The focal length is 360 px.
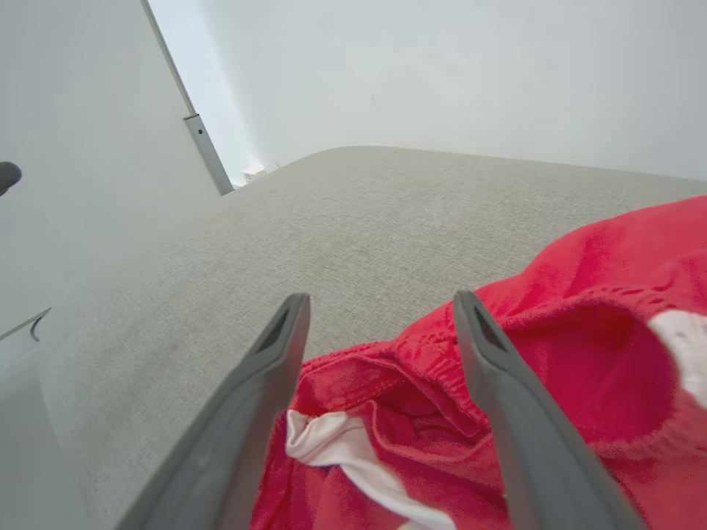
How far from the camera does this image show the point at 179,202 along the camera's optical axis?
113.5 centimetres

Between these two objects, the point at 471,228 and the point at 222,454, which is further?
the point at 471,228

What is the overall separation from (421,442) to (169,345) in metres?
0.23

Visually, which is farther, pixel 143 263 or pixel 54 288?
pixel 54 288

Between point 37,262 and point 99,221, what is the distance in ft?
0.56

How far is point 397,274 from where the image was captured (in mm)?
255

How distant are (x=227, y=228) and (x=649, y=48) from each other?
0.55 m

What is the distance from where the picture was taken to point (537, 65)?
19.86 inches

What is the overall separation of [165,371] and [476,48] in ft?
1.96

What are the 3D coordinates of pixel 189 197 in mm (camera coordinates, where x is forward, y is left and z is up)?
(1150, 485, 199)

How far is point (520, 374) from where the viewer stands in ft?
0.24

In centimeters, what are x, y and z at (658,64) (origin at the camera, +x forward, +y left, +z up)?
(40.5, -36.7, 24.5)

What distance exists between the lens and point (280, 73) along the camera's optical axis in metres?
0.93

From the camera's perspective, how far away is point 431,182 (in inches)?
14.75

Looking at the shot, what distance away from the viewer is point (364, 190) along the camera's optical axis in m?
0.40

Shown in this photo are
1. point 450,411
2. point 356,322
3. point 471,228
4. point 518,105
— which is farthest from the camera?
point 518,105

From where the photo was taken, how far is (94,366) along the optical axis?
30.4cm

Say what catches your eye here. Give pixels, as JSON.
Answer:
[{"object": "garment", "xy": [659, 294]}]
